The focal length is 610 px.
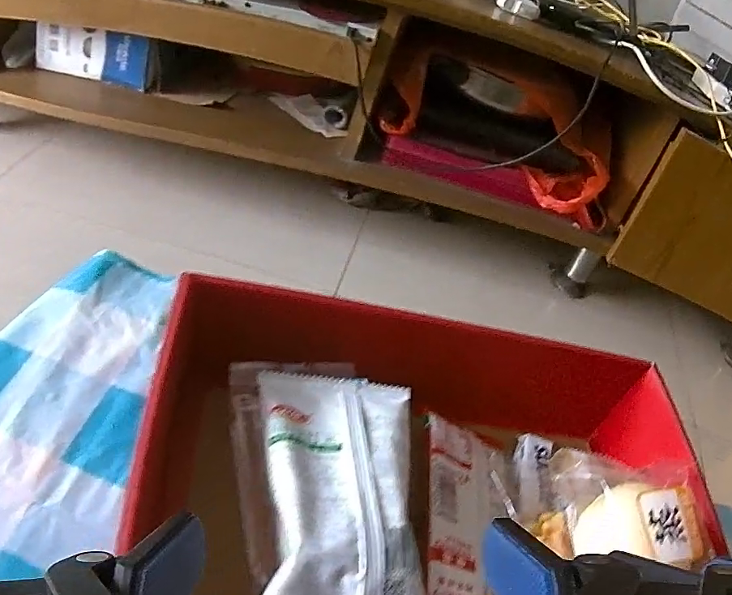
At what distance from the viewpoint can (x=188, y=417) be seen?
29.2 centimetres

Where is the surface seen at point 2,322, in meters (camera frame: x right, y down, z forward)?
(-0.445, 0.016, 0.650)

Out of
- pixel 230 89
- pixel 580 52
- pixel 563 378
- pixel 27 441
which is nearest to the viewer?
pixel 27 441

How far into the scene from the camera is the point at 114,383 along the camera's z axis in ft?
1.02

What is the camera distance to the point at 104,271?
37.7 centimetres

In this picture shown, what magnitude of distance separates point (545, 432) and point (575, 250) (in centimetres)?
73.2

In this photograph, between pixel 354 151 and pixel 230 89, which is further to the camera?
pixel 230 89

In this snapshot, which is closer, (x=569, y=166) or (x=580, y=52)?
(x=580, y=52)

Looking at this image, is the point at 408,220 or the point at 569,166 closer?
the point at 569,166

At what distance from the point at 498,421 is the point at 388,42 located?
0.56 m

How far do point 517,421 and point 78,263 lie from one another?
63.3cm

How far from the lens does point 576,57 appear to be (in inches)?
27.93

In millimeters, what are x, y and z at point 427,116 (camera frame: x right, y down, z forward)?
(86, -255, 824)

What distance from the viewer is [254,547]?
0.25 meters

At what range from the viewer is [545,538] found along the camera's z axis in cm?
26.2

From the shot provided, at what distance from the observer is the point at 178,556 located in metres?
0.11

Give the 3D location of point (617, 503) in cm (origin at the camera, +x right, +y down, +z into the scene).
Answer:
(11.1, 8.7, 23.9)

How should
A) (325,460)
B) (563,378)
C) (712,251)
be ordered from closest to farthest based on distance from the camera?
(325,460)
(563,378)
(712,251)

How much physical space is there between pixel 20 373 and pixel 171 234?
1.835 feet

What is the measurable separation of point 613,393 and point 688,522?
132 mm

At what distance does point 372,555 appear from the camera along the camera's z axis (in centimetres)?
19.9

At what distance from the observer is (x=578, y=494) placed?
256mm
